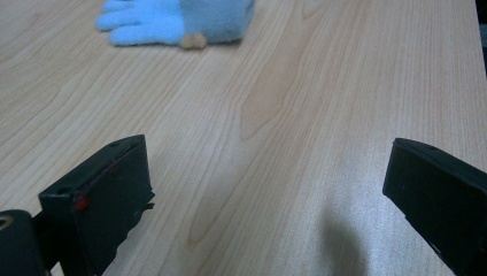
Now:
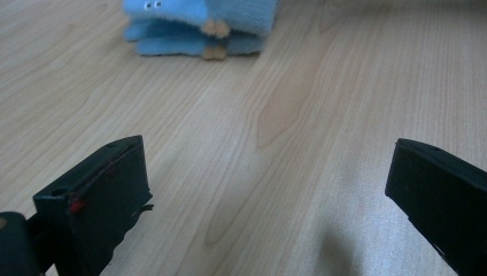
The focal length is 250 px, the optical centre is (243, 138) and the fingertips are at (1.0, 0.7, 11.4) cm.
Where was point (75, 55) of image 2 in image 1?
[42, 46]
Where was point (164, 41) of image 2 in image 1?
[141, 30]
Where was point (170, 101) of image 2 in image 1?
[148, 94]
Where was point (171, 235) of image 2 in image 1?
[152, 234]
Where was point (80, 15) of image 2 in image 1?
[48, 3]
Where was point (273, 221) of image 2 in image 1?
[259, 215]
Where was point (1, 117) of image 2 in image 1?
out of view
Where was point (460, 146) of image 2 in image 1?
[444, 131]
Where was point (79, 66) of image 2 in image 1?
[48, 58]
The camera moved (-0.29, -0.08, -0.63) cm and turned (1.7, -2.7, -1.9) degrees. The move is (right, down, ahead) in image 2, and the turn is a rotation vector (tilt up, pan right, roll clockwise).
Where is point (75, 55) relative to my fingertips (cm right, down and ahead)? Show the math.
In image 1: (42, 46)
Lens distortion: small, but the parallax is too slight for a reliable depth
Estimated depth ~ 21.0 cm
Right of the camera ~ -14.3 cm
Down from the camera ~ -7.0 cm
Offset = (right, down, depth) - fingertips = (-14.3, -7.0, 21.0) - (1.0, 0.7, 11.4) = (-15.3, -7.7, 9.6) cm
If I closed now, would that point be between the fingertips? no
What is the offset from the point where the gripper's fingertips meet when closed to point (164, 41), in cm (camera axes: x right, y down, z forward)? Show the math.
In image 1: (141, 30)
Lens distortion: small
Without the rotation = (141, 30) rotated by (-1.7, 2.7, 1.9) degrees = (159, 37)
Shift in x = 159 - 164 = -5 px, too small to triangulate
Estimated depth ~ 20.0 cm
Right of the camera = (x - centre x) * depth / focal length = (164 - 243) * 20.0 / 250 = -6.3 cm
Down from the camera = (y - centre y) * depth / focal length = (41 - 138) * 20.0 / 250 = -7.8 cm
Offset = (right, down, depth) - fingertips = (-6.3, -7.8, 20.0) - (1.0, 0.7, 11.4) = (-7.3, -8.5, 8.6) cm
If I closed now, would that point be between the fingertips? no
